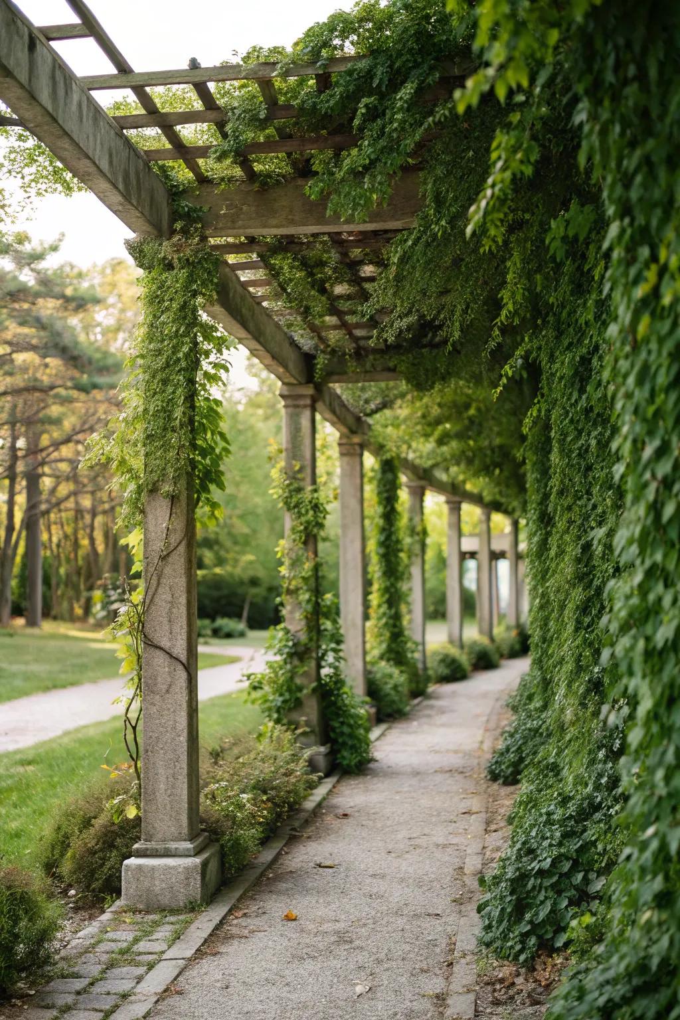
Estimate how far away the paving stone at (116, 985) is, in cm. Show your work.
Edges: (92, 986), (135, 985)
Real size ≈ 19.7 cm
Apparent size = √((135 − 92)² + (986 − 985)²) = 43 px
Focal length ≈ 970 px
Distance = focal length × real size / apparent size = 970 × 19.7 / 43 = 444.4 cm
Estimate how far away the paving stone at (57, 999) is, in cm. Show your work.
Edges: (35, 998), (74, 1000)
Real size ≈ 16.9 cm
Apparent size = √((74 − 35)² + (1000 − 998)²) = 39 px
Distance = focal length × real size / apparent size = 970 × 16.9 / 39 = 420.3 cm
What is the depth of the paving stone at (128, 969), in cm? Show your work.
Edges: (105, 977), (147, 968)
Real size ≈ 20.0 cm
Apparent size = √((147 − 105)² + (977 − 968)²) = 43 px
Distance = focal length × real size / apparent size = 970 × 20.0 / 43 = 451.2 cm
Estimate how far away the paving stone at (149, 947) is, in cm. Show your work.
Edges: (133, 946), (167, 946)
Real size ≈ 17.4 cm
Apparent size = 167 − 133 = 34 px
Distance = focal length × real size / apparent size = 970 × 17.4 / 34 = 496.4 cm
